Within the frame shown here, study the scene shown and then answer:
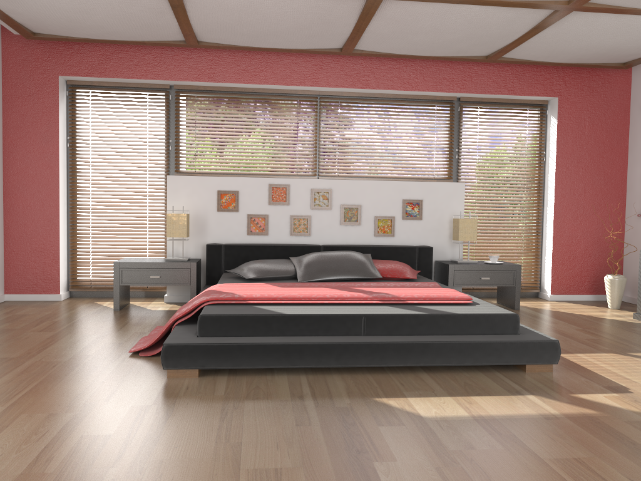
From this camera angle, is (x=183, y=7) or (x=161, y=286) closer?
(x=183, y=7)

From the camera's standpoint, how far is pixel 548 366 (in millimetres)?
3140

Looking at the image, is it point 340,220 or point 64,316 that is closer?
point 64,316

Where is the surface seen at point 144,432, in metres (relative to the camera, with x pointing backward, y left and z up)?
(-2.19, 0.70, -0.76)

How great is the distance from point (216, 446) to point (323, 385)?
33.7 inches

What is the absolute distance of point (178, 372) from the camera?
291 cm

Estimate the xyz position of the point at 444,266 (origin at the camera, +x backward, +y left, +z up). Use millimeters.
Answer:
(-5229, -1165, -245)

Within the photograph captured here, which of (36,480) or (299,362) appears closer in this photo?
(36,480)

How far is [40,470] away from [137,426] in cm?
44

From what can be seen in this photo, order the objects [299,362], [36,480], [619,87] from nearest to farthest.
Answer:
1. [36,480]
2. [299,362]
3. [619,87]

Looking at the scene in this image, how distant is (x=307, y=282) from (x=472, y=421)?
2007mm

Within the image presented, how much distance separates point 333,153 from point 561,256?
261cm

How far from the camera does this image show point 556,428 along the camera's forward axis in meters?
2.31

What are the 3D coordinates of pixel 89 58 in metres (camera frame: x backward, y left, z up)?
(-5.17, 2.15, 1.69)

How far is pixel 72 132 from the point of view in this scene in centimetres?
536

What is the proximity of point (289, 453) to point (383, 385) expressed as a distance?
0.93 m

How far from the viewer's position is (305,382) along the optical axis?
287 centimetres

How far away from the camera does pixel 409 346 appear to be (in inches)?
119

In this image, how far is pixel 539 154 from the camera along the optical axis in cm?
589

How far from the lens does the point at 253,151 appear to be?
5.57 meters

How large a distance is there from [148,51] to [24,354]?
312 cm

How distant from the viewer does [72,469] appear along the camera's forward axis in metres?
1.87

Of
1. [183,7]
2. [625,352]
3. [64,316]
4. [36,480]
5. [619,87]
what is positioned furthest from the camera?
[619,87]
